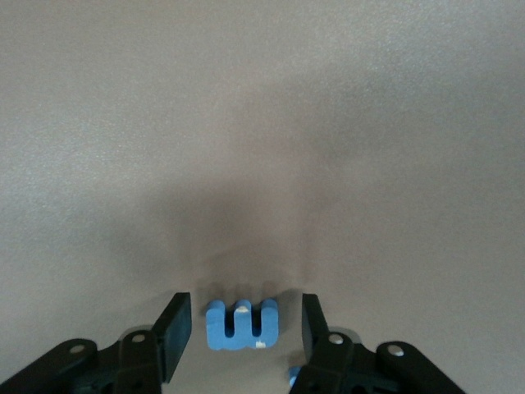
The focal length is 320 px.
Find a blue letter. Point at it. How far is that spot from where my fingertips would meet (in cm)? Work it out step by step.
Where the fingertips would meet: pixel (245, 320), depth ≈ 16.4 cm
Blue letter: pixel (242, 324), depth ≈ 16.0 cm
Ahead = object depth - fingertip depth = 16.0 - 16.4 = -0.4 cm
Right of the fingertips ≈ -0.1 cm
Down from the fingertips ≈ 0.0 cm
Distance = √(ahead² + right² + down²) = √((-0.4)² + (-0.1)² + 0.0²) = 0.4 cm
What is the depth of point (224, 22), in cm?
13.8
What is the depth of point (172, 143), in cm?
14.8
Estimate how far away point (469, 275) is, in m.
0.164
